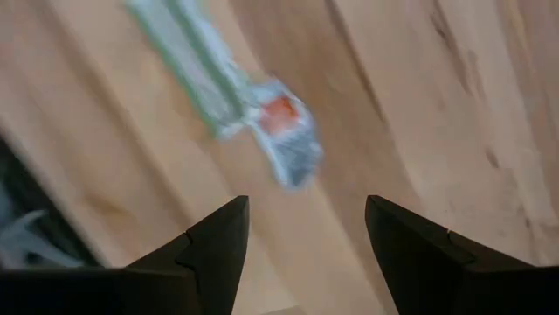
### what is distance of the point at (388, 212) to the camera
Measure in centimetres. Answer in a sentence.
From where the picture was taken, the point at (388, 212) is about 8.7 centimetres away.

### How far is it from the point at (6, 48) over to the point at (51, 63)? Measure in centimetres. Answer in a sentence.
distance from the point at (6, 48) to the point at (51, 63) is roughly 3.1 centimetres

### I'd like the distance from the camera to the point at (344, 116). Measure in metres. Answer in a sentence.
In this image, the depth of the point at (344, 116) is roughly 0.139 metres.

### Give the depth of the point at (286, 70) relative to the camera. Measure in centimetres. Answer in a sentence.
In camera coordinates, the point at (286, 70) has a depth of 13.8 centimetres.

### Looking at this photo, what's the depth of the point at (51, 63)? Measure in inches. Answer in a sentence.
Looking through the camera, the point at (51, 63) is about 6.5 inches away.

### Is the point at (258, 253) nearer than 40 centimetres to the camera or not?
Yep

